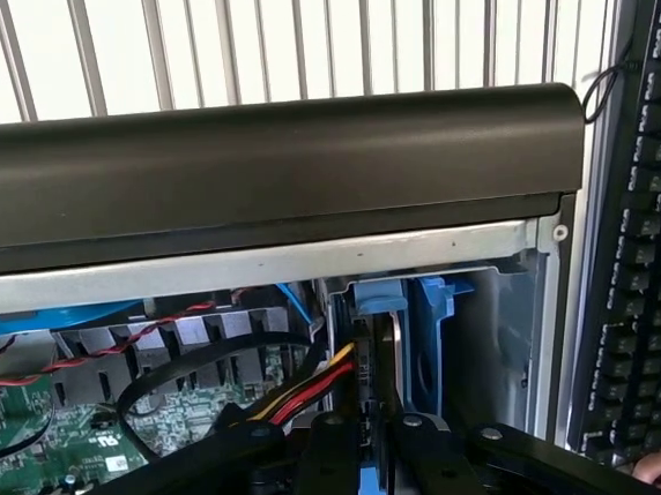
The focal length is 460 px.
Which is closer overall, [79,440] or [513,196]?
[513,196]

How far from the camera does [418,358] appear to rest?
20.9cm

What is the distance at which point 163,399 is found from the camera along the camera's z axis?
302 mm

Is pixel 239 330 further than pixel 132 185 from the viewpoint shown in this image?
Yes

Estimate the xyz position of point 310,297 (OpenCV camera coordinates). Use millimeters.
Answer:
(-9, 23, 208)

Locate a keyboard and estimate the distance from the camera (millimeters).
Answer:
[653,210], 299 millimeters

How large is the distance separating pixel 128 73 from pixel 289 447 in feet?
0.831

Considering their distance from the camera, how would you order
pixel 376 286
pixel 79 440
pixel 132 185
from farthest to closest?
pixel 79 440 > pixel 376 286 > pixel 132 185

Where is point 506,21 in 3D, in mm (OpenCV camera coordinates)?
(111, -142, 287)

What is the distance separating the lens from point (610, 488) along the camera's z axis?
0.261 feet

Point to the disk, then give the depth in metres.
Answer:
(422,338), 0.202 metres

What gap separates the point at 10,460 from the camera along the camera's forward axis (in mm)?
299

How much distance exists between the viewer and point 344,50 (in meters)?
0.283

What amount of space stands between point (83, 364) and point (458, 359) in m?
0.180

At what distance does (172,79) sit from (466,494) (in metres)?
0.274

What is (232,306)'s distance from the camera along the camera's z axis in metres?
0.204

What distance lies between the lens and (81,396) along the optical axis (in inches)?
8.40

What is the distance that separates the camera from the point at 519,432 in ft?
0.334

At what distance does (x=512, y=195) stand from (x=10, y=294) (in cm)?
14.3
